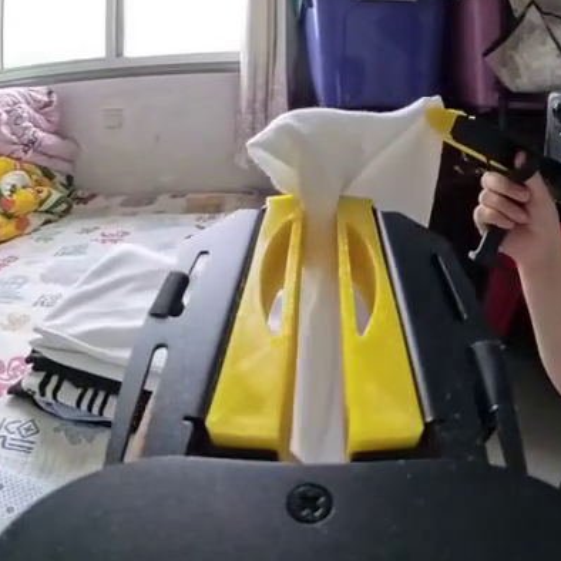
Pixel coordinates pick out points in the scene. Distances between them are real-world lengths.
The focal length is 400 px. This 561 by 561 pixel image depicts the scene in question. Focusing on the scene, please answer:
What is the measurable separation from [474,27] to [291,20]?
87.2cm

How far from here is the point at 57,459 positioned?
0.642 m

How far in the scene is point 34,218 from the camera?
1.772m

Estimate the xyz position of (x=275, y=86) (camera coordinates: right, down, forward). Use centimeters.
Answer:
(-3.2, -84.9, 162.2)

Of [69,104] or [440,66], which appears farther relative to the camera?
[69,104]

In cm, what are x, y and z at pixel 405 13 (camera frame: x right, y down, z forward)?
(39.2, -83.6, 103.4)

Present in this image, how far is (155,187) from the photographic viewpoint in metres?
2.214

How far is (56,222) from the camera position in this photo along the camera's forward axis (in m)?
1.857

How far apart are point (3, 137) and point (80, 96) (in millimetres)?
606

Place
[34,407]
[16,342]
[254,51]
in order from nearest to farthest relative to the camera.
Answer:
[34,407] → [16,342] → [254,51]

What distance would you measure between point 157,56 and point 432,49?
1605mm

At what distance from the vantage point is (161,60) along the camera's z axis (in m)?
1.977

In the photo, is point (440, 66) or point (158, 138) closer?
point (440, 66)

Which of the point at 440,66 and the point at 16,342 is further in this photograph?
the point at 440,66

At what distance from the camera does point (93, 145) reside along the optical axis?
2110 millimetres

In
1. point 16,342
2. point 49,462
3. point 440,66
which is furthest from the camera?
point 440,66

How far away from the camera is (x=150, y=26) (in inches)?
79.41

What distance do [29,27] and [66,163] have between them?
3.607ft

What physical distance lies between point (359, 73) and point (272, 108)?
0.556m

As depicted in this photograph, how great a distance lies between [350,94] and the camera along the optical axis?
1.186m

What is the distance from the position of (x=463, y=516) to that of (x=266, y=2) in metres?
1.932

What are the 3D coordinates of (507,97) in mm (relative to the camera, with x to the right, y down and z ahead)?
(696, -534, 1001)

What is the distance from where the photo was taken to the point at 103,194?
7.348 ft
